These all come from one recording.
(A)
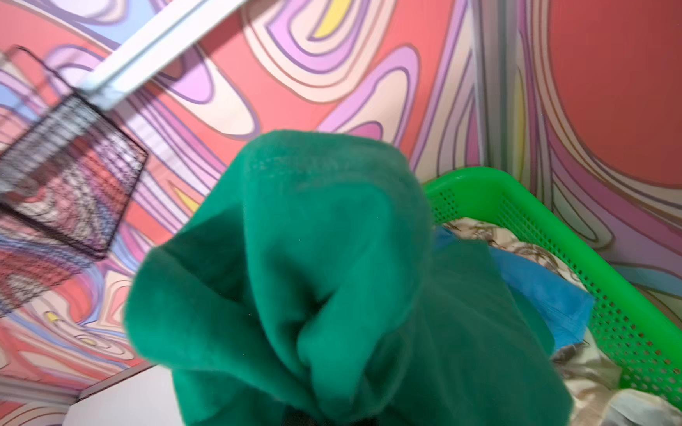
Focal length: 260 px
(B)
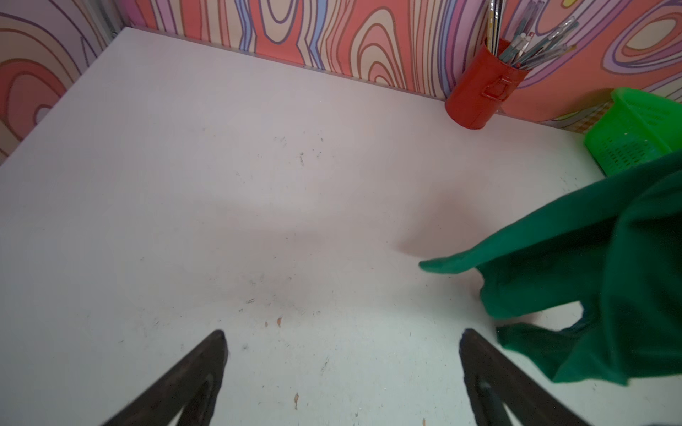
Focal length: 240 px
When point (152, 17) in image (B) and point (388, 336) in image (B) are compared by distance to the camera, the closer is point (388, 336) in image (B).
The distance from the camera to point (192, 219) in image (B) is 267 millimetres.
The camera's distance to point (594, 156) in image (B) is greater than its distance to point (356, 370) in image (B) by 283 millimetres.
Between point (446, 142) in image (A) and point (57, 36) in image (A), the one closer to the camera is point (57, 36) in image (A).
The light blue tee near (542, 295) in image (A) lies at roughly 321 millimetres from the camera.
